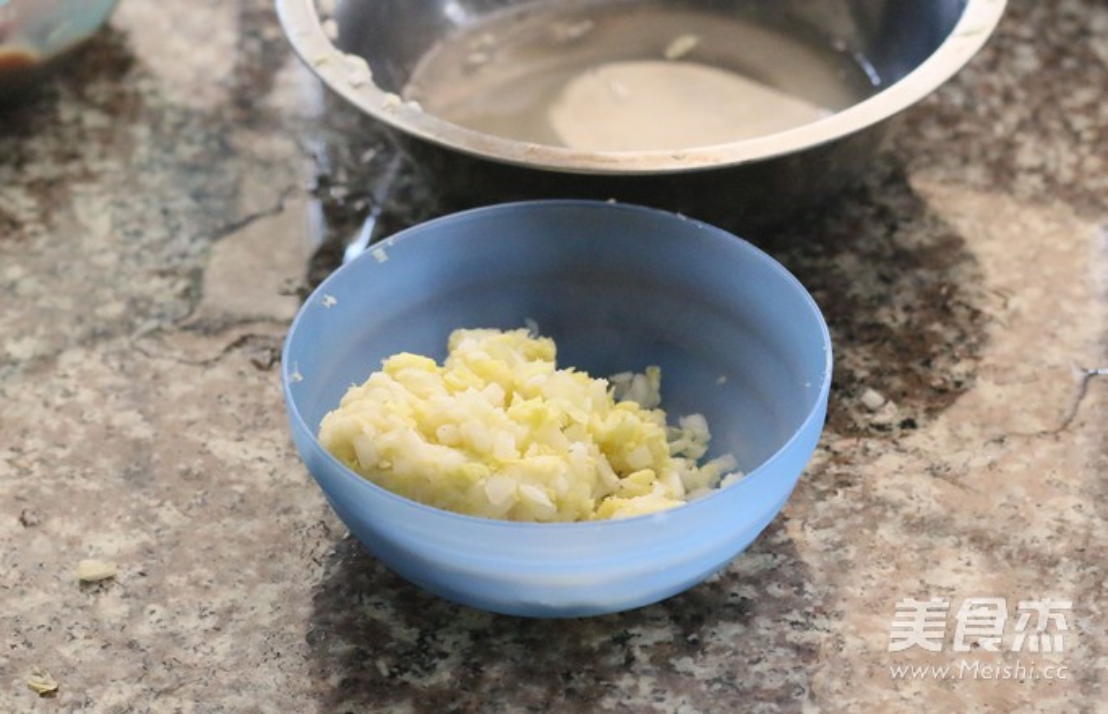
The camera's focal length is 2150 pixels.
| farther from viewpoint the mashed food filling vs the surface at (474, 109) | the surface at (474, 109) |
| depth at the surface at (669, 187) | 660 millimetres |
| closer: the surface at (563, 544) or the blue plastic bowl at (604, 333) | the surface at (563, 544) |
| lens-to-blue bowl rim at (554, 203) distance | 651 millimetres |
